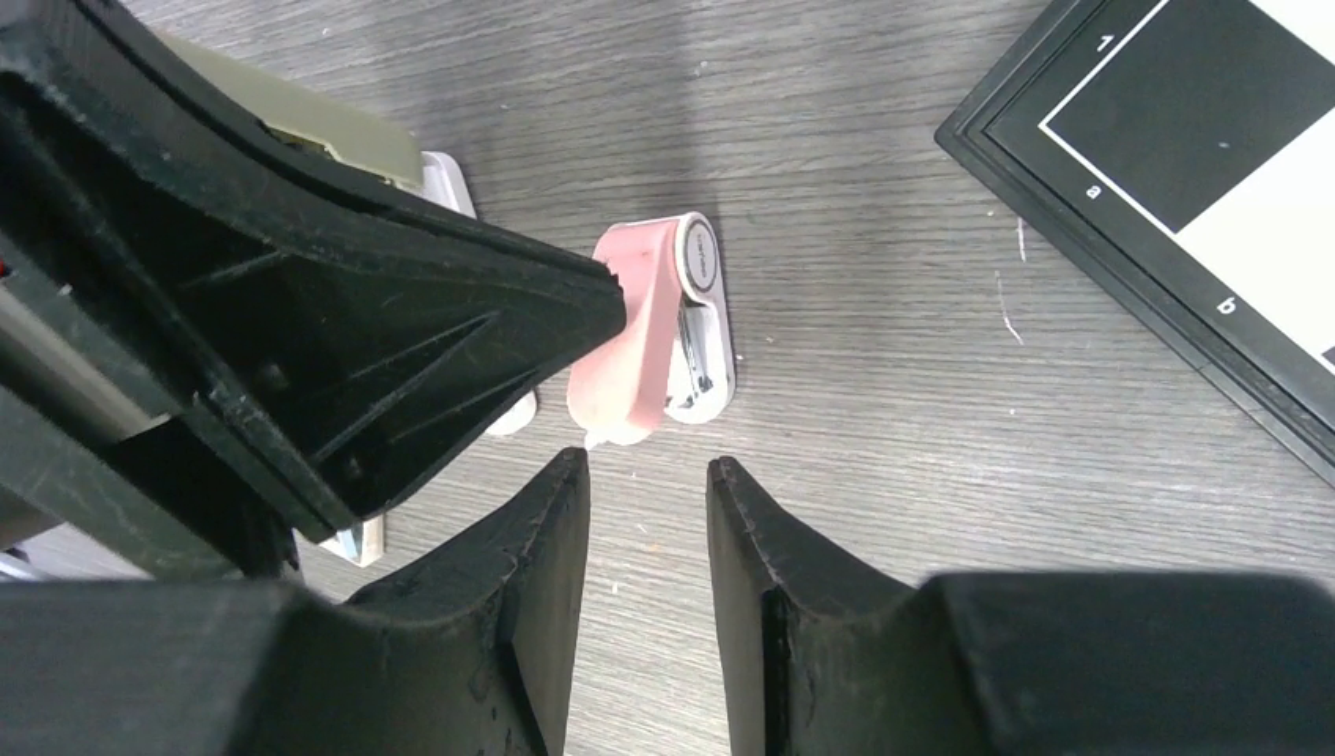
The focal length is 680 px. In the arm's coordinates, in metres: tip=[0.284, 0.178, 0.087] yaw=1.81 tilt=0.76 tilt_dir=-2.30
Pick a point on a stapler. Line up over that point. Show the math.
Stapler: at (660, 370)
Going straight down, the gripper lands at: (763, 386)
Error right in the picture: about -0.014 m
Error up in the picture: about 0.013 m
Picture right, in the arm's axes = (cos(yaw), sin(yaw)) = (cos(1.81), sin(1.81)) = (-0.237, 0.972)
Picture up, in the arm's axes = (-sin(yaw), cos(yaw)) = (-0.972, -0.237)
Move = error right * picture right + error up * picture up = -0.014 * (-0.237, 0.972) + 0.013 * (-0.972, -0.237) = (-0.009, -0.017) m
Goal = tip + move = (0.284, 0.178) + (-0.009, -0.017) = (0.275, 0.161) m
Length of the move = sqrt((-0.009)^2 + (-0.017)^2) = 0.019 m
Lined up already (within 0.02 m)? 0.019 < 0.02, so yes
